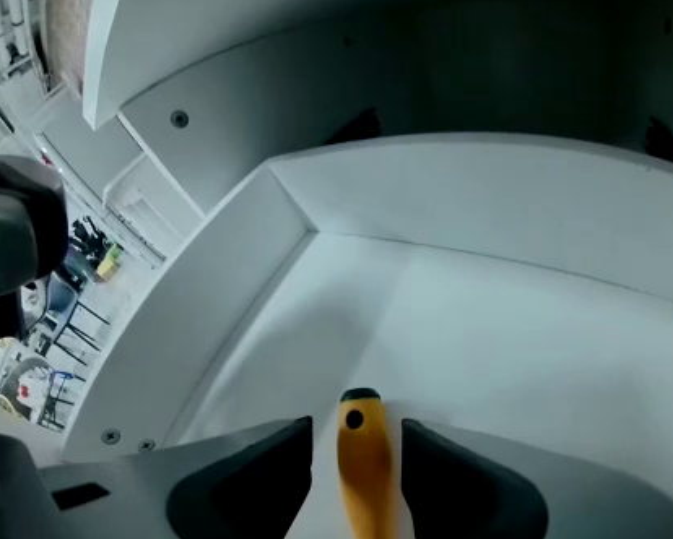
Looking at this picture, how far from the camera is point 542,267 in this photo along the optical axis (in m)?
0.133

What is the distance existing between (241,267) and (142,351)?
0.104 m

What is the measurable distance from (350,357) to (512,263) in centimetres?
13.0

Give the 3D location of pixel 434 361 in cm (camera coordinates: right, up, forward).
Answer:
(5.8, -5.3, 13.0)

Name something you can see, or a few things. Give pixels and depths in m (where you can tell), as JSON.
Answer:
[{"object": "screwdriver", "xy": [368, 499]}, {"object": "open white drawer", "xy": [538, 219], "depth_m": 0.112}]

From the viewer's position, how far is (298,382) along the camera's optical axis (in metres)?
0.156

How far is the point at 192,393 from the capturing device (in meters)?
0.181

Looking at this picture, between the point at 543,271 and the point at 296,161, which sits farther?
the point at 296,161

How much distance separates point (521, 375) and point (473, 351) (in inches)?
1.19

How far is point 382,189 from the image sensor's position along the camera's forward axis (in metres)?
0.166

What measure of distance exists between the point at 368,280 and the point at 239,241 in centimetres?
11.4

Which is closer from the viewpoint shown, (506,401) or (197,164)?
(506,401)

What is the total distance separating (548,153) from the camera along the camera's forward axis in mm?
86

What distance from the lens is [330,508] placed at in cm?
9.7

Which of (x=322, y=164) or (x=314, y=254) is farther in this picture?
(x=314, y=254)

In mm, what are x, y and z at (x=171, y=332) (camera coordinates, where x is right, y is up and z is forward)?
(-128, -44, 167)

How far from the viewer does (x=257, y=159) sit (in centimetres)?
23.5

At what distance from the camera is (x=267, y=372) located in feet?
0.560
